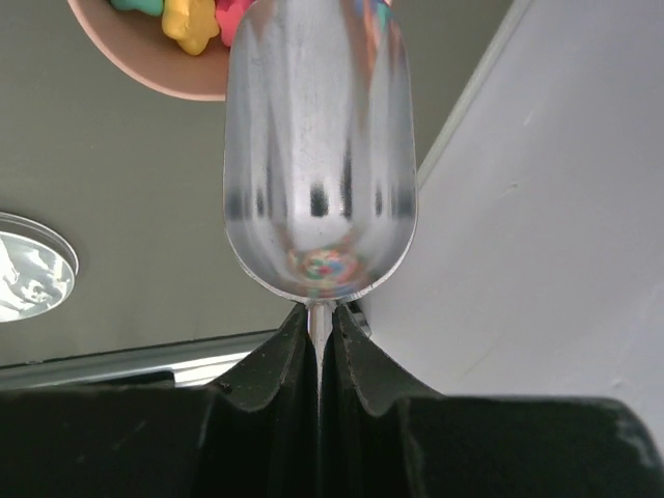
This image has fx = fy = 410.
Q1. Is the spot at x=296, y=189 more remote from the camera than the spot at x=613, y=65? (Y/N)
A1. N.

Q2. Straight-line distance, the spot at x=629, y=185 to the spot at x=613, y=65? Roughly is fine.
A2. Roughly 7 centimeters.

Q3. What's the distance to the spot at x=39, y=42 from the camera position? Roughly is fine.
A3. Roughly 15 centimeters.

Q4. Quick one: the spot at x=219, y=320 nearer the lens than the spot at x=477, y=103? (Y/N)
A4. N.

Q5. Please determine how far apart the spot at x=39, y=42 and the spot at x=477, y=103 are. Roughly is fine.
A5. Roughly 26 centimeters.

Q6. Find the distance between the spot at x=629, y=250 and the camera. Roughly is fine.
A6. Roughly 22 centimeters.

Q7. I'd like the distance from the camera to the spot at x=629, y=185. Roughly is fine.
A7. Roughly 22 centimeters.

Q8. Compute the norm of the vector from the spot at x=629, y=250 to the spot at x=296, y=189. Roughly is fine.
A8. Roughly 21 centimeters.

